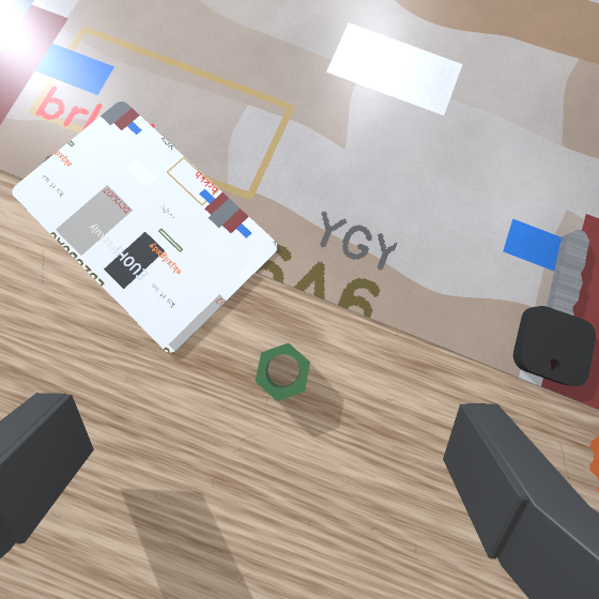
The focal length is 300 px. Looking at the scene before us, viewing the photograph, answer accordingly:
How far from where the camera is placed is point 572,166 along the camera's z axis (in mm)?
116

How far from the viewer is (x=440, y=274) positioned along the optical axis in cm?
10.8

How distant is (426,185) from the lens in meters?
0.113

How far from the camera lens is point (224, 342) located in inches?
4.06

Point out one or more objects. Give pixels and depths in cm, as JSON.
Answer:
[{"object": "card", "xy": [146, 225], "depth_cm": 10.7}, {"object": "key", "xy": [558, 323], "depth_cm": 10.2}, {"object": "nut", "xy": [271, 387], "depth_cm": 9.3}]

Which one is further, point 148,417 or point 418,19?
point 418,19

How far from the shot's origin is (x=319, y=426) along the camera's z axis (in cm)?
10.0

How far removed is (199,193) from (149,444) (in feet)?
0.292

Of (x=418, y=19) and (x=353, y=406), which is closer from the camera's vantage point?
(x=353, y=406)

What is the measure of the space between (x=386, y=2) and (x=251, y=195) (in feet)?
0.341

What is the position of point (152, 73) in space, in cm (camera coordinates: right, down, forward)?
(-5.9, -9.0, 11.8)

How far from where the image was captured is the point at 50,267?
0.346 ft

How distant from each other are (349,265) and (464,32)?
0.373 ft

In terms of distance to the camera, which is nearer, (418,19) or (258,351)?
(258,351)

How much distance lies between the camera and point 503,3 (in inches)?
5.00

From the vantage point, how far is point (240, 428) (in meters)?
0.099

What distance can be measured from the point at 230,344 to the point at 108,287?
0.047 m

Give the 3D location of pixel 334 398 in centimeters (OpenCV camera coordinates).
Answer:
(1.2, 3.4, 10.1)
